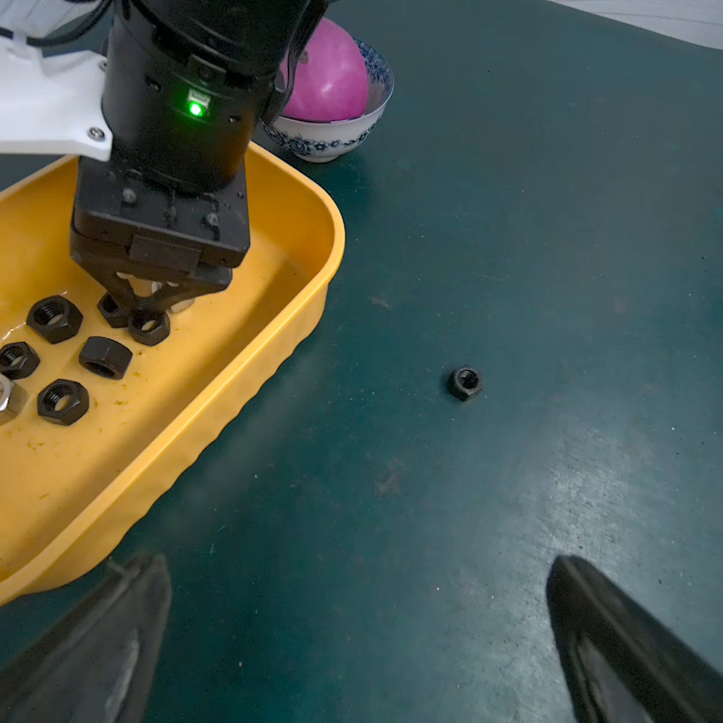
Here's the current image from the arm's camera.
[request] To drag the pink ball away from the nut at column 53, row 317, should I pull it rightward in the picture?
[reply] yes
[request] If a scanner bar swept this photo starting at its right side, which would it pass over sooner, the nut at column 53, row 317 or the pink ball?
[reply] the pink ball
